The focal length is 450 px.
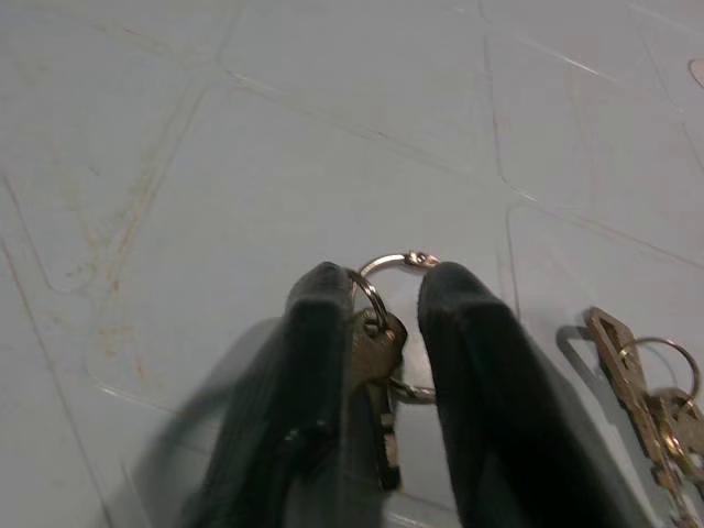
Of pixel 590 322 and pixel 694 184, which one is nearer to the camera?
pixel 590 322

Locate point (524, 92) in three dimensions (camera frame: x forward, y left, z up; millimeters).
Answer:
(197, -77, 75)

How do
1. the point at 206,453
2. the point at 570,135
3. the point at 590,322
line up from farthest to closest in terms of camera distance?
the point at 570,135
the point at 590,322
the point at 206,453

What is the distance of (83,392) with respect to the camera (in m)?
0.093

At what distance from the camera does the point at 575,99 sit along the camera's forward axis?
0.205 metres

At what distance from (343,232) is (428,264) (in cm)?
2.6

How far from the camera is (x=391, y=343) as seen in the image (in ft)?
0.393

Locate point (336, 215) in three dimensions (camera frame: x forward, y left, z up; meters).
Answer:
(0.134, 0.004, 0.014)

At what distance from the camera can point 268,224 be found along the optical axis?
0.126 metres

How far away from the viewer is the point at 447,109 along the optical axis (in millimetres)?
176

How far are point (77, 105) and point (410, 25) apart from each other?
139mm

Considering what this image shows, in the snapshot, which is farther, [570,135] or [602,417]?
[570,135]

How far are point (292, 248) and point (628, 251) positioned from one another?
124 mm

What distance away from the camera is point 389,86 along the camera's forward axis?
17.2 cm

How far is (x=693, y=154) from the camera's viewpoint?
208 millimetres

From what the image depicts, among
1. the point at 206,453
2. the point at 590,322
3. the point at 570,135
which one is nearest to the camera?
the point at 206,453

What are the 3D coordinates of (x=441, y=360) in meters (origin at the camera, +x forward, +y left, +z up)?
(0.080, -0.016, -0.018)

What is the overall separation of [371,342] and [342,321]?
0.162ft

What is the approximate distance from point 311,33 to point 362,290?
10.9 cm

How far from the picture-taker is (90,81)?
0.131 m

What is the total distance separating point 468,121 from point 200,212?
0.111 meters

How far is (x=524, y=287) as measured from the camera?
139 mm

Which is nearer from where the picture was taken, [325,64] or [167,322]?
[167,322]
